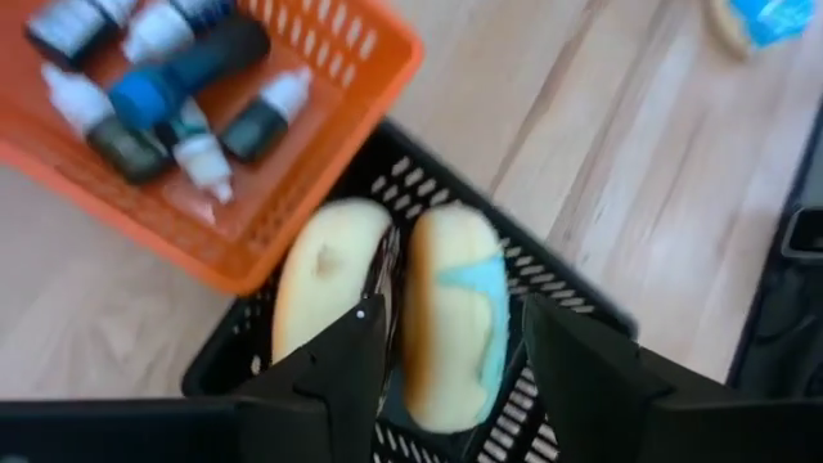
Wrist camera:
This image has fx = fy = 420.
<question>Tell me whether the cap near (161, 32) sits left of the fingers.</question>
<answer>yep</answer>
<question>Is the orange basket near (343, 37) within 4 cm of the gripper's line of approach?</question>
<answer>nope</answer>
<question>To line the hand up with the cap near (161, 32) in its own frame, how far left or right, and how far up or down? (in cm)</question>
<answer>11 cm left, 7 cm up</answer>
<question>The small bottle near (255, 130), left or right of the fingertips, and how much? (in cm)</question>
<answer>8 cm left</answer>
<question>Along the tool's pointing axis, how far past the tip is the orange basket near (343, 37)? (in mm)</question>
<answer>90 mm</answer>
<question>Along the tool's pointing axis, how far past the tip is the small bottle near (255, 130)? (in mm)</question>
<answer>78 mm</answer>
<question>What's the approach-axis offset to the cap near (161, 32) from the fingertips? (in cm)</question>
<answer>8 cm</answer>
